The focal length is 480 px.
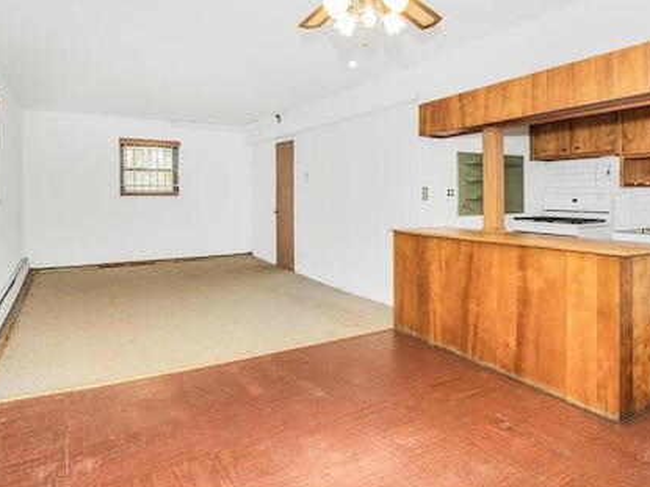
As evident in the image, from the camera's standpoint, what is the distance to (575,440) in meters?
2.45

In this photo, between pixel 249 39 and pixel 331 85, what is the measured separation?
5.59 feet

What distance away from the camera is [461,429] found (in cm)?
264

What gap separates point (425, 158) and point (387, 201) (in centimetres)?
74

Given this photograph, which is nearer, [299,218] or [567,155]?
[567,155]

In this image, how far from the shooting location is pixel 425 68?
183 inches

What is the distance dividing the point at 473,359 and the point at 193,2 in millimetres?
3297

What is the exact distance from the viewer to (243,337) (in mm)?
4521

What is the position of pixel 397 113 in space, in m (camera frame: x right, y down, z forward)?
(0.82, -1.46, 5.22)

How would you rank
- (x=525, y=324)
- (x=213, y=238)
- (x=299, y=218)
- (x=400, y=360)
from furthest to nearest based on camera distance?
(x=213, y=238), (x=299, y=218), (x=400, y=360), (x=525, y=324)

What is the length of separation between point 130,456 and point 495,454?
5.86 ft

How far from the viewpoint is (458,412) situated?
284cm

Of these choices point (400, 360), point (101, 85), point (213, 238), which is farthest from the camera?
point (213, 238)

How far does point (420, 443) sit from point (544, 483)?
0.62 meters

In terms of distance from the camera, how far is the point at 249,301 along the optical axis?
19.4ft

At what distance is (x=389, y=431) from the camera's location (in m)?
2.68

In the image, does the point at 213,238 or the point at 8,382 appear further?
the point at 213,238

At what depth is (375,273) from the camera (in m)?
5.72

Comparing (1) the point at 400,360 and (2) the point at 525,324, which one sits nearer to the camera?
(2) the point at 525,324

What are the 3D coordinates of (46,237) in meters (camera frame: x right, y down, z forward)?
(-4.41, -0.15, 8.38)

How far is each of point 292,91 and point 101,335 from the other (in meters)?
3.46

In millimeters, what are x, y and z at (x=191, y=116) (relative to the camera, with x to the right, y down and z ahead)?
(-2166, -2133, 8170)

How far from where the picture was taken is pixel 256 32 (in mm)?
3971
